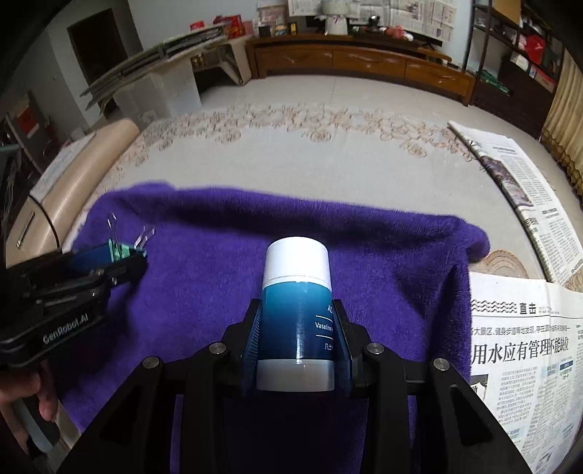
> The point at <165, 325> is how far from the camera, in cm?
13.2 centimetres
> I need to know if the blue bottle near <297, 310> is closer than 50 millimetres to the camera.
No
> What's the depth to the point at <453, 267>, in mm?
105 millimetres
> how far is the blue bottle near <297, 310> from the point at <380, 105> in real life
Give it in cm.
142.1 centimetres
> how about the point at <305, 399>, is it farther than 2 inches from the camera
Yes
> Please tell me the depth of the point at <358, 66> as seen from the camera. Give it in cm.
122.6 centimetres
